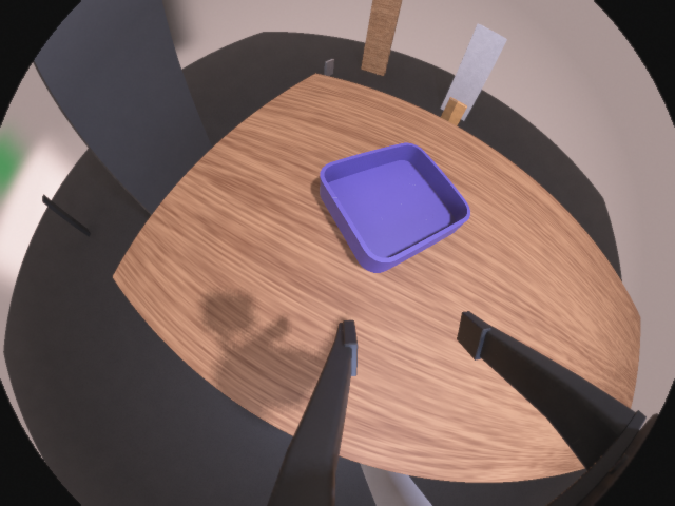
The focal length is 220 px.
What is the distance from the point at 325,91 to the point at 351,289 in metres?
0.482

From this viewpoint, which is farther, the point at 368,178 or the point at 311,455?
the point at 368,178

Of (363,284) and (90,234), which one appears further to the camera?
(90,234)

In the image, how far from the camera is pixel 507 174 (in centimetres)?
40.5

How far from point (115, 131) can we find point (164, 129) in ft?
0.861

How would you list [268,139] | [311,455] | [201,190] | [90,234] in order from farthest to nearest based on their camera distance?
[90,234] → [268,139] → [201,190] → [311,455]

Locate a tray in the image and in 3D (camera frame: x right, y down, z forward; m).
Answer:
(391, 203), at (0.083, -0.075, 0.329)

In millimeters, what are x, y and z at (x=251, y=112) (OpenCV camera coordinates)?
(-851, -1393, 1799)

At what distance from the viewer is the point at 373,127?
405 millimetres

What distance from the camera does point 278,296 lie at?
268 mm

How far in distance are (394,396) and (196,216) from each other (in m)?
0.380

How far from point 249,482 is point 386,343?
1437 millimetres

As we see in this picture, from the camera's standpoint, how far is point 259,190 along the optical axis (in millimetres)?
324

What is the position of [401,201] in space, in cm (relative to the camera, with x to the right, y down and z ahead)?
(9.9, -7.9, 33.2)

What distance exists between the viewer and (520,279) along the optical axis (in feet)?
0.995

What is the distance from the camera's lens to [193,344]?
0.232 metres

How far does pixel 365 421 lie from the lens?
0.217 metres

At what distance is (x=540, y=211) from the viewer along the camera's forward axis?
0.376m
